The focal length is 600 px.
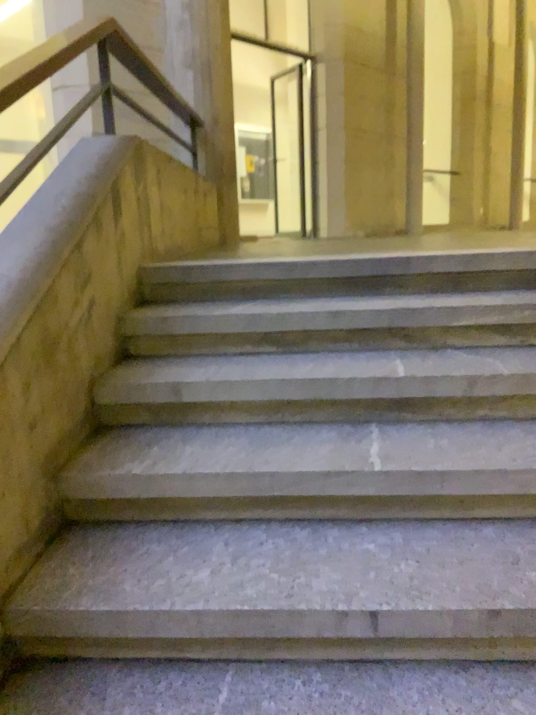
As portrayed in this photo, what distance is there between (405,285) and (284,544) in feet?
4.10

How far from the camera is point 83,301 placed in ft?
5.85

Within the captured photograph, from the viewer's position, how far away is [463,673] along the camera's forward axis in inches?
47.2

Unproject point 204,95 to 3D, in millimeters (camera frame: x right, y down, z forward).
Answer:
(-496, -2003, 4711)

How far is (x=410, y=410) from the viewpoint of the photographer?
1818 millimetres

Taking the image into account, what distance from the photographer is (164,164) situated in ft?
9.42

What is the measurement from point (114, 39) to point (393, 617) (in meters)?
2.30

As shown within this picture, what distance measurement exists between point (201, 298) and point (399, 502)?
1107mm

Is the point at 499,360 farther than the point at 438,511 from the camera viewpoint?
Yes

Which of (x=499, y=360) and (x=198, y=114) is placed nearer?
(x=499, y=360)

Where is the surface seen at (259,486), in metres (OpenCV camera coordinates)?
(-0.02, 0.34, 1.49)

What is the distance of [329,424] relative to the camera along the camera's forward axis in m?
1.77

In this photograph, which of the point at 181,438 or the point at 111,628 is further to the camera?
the point at 181,438

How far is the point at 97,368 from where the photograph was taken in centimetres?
188

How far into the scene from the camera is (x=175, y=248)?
10.1ft

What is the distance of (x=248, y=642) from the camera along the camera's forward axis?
127cm

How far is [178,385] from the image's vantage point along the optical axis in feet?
5.88

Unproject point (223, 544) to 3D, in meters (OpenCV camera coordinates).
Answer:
(-0.10, 0.46, 1.42)

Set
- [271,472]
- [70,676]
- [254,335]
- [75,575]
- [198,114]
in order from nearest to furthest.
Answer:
[70,676]
[75,575]
[271,472]
[254,335]
[198,114]

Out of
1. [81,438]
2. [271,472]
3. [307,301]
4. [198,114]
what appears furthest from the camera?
[198,114]

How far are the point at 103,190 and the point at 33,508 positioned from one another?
1.12 meters

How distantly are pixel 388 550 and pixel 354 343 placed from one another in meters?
0.80

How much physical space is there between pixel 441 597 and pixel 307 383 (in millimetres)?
735
